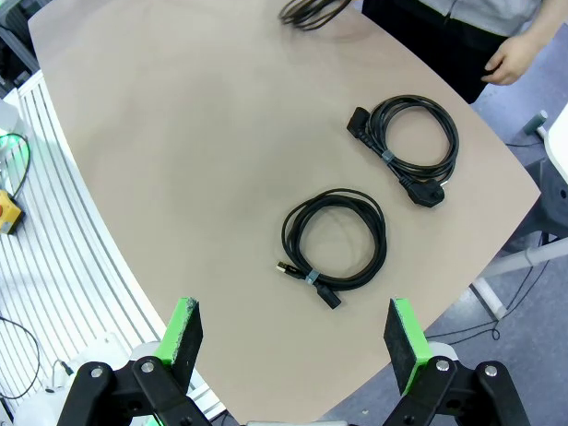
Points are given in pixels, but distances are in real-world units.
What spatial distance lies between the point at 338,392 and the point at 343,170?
308mm

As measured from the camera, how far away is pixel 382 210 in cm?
45.2

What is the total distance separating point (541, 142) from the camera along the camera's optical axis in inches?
57.19

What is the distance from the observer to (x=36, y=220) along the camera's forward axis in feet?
2.05

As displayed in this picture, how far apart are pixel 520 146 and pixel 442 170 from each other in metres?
1.48

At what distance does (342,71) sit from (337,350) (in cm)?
43.7

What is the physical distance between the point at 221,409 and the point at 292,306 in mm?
273

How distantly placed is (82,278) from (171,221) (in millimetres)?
307

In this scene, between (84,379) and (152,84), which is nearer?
(84,379)

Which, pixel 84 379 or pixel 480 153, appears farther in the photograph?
pixel 480 153

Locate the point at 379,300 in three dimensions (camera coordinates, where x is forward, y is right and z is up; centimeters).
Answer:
(41.7, 12.7, -11.5)

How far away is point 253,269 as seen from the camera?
1.426 ft

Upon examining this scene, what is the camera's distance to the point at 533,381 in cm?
110.6

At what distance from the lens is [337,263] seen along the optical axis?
434 mm

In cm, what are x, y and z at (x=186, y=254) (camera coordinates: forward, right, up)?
(44.3, -13.5, -5.6)

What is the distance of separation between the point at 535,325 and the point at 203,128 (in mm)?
1627

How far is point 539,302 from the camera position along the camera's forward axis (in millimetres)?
1211

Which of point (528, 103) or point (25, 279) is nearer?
point (25, 279)

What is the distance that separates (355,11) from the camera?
0.57 metres

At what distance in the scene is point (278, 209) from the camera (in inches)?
18.00

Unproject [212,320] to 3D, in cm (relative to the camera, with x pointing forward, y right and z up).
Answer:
(41.7, -9.5, -14.2)

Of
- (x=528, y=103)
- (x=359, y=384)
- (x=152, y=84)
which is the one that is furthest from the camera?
(x=528, y=103)

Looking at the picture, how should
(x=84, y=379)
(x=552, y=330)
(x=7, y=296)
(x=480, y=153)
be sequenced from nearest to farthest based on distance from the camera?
(x=84, y=379) → (x=480, y=153) → (x=7, y=296) → (x=552, y=330)
